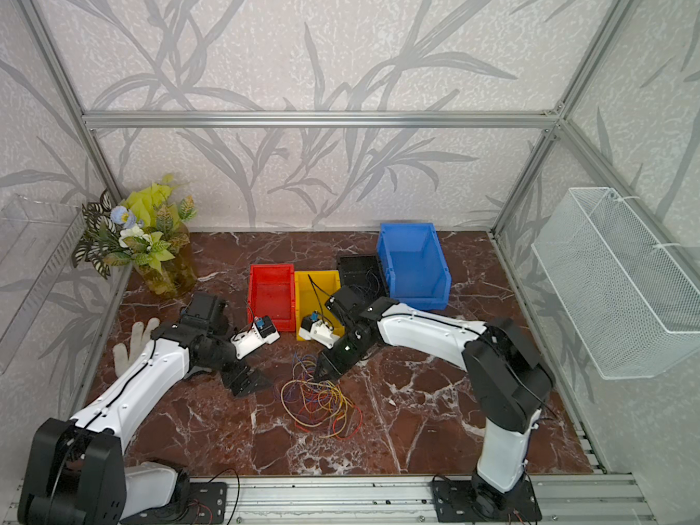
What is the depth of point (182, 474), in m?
0.666
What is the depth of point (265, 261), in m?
1.164
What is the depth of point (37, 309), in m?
0.665
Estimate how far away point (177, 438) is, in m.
0.832
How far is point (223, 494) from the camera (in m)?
0.758
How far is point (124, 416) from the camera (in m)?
0.460
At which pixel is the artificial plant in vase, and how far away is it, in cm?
(144, 230), 91.3 cm
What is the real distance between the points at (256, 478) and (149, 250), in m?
0.556
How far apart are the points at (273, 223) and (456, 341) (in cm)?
81.9
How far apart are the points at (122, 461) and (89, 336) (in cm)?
69.2
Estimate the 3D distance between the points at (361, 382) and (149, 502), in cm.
50.7
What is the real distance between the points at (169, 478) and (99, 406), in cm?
24.8
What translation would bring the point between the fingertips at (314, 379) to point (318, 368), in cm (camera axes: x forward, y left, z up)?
-2.0, -0.6, 2.9
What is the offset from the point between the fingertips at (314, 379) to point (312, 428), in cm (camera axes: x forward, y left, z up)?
-3.0, 0.7, -9.9
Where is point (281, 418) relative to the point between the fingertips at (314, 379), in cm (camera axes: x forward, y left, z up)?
-1.0, 7.6, -8.4
